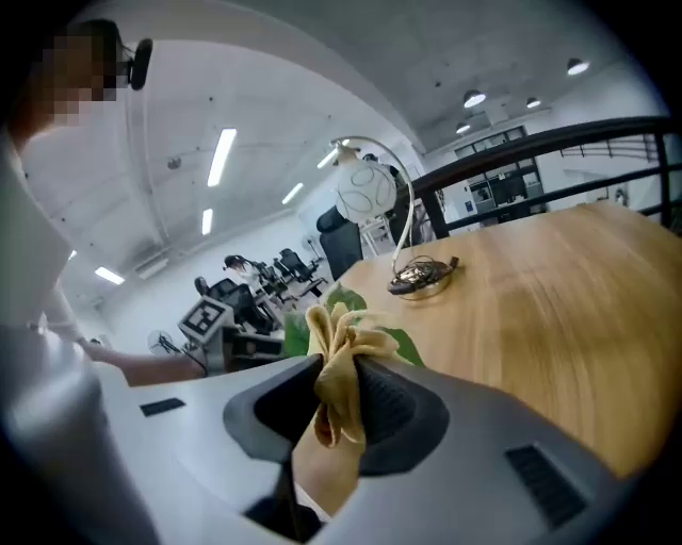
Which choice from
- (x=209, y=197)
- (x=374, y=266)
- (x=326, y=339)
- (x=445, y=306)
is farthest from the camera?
(x=209, y=197)

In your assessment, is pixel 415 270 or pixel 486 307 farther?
pixel 415 270

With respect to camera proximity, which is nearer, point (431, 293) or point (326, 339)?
point (326, 339)

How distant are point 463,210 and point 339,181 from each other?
268.27 inches

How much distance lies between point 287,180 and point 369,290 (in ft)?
20.01

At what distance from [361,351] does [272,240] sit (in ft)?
19.85

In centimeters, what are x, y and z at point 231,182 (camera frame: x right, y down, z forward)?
(-284.0, -247.5, 343.0)

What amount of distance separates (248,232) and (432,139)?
274.80 inches

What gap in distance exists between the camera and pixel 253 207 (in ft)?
16.75

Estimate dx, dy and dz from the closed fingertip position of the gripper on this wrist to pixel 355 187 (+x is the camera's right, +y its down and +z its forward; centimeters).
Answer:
(3.5, -21.1, 15.9)

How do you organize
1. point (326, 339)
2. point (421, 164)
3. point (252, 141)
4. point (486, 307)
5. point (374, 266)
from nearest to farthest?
point (326, 339) → point (486, 307) → point (374, 266) → point (252, 141) → point (421, 164)

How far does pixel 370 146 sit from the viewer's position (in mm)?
4044

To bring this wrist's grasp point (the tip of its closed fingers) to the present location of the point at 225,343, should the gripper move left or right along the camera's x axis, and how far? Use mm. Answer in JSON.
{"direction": "left", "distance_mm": 143}

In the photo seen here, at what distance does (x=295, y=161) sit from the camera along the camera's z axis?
428.0cm

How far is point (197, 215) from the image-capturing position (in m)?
3.58

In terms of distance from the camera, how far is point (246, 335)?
7.65 inches

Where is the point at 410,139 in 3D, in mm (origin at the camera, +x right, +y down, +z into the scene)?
(1785, -3415, 3120)

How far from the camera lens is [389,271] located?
0.58 meters

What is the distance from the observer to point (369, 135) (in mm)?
3892

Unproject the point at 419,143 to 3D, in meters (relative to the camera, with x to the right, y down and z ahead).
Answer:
(2.344, -3.912, 3.640)

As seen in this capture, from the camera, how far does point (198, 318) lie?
7.01 inches

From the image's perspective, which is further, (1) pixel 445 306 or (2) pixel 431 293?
(2) pixel 431 293

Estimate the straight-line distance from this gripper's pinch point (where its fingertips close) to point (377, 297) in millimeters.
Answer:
371

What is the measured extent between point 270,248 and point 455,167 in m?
5.74

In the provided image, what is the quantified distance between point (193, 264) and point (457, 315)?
570.5 centimetres

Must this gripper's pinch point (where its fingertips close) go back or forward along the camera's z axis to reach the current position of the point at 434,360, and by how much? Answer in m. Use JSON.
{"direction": "forward", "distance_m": 0.099}

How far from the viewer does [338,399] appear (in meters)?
0.08
